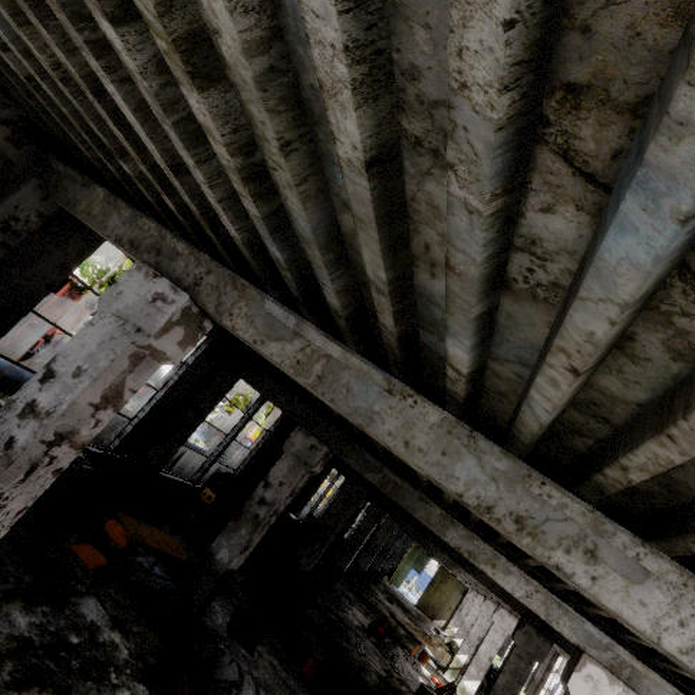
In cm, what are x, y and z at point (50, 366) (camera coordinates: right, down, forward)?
(-268, 17, 407)

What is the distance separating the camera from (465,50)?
1115 millimetres

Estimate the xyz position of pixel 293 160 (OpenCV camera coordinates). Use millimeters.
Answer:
(-266, -923, 2183)

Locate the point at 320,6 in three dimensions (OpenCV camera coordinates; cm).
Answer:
(-8, -100, 128)

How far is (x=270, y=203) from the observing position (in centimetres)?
296

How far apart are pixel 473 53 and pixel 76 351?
415 cm

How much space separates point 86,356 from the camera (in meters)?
4.05

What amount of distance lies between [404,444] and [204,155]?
7.98 ft

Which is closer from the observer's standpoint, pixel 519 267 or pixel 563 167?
pixel 563 167

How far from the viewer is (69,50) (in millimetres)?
2920

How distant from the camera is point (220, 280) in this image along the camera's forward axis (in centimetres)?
418

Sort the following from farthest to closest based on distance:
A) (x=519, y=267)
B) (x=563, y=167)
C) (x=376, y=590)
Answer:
(x=376, y=590) → (x=519, y=267) → (x=563, y=167)

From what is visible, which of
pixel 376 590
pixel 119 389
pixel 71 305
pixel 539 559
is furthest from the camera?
pixel 376 590

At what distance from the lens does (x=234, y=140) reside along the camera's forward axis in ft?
8.10

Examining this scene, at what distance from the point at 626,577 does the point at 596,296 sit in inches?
81.5

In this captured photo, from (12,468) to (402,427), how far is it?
321 centimetres

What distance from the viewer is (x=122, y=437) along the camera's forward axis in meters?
9.57

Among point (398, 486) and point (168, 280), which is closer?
point (168, 280)

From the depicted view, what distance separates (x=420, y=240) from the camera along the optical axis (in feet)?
7.56

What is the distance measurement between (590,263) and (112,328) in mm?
3960

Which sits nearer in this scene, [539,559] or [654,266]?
[654,266]

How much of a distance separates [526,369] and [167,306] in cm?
307

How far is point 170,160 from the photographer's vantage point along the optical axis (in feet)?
11.1
